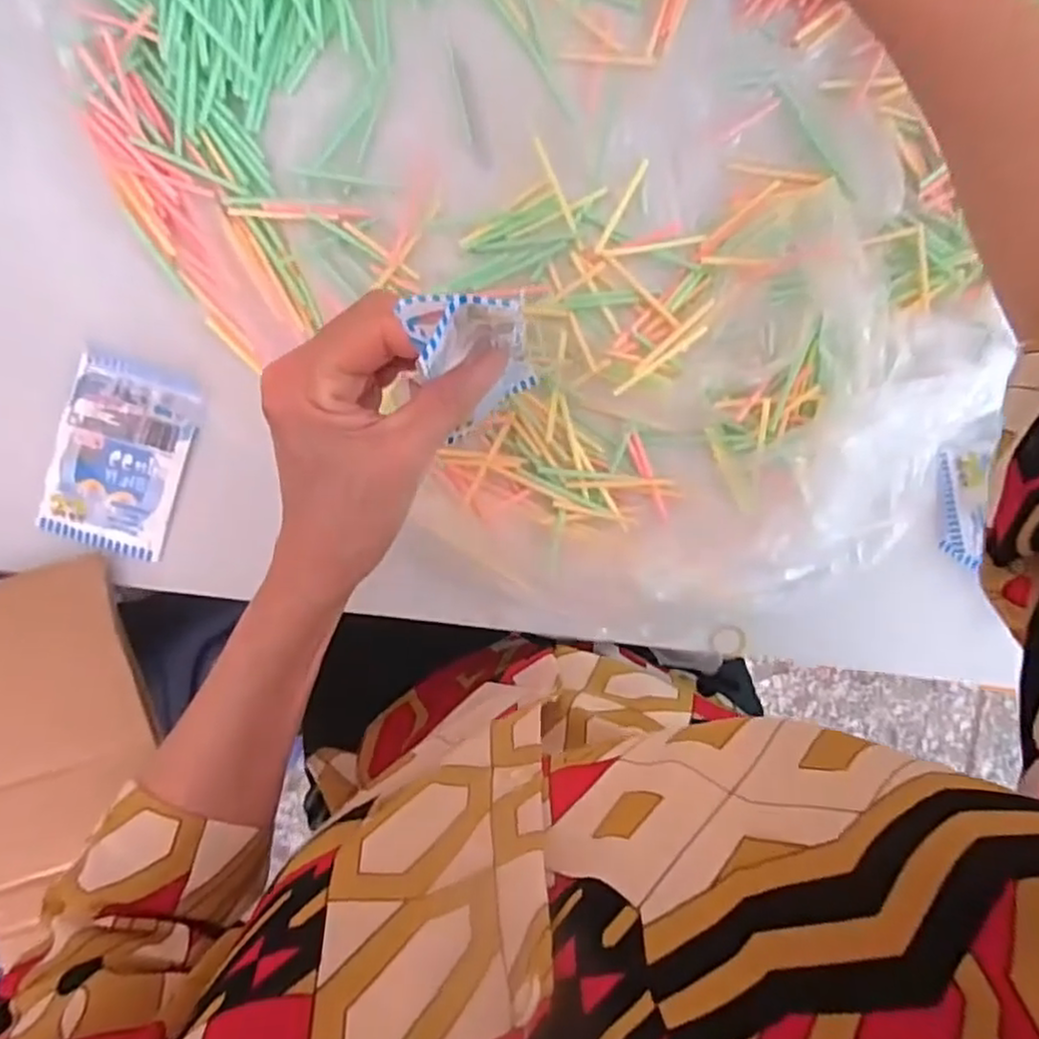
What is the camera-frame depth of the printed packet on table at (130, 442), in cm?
38.6
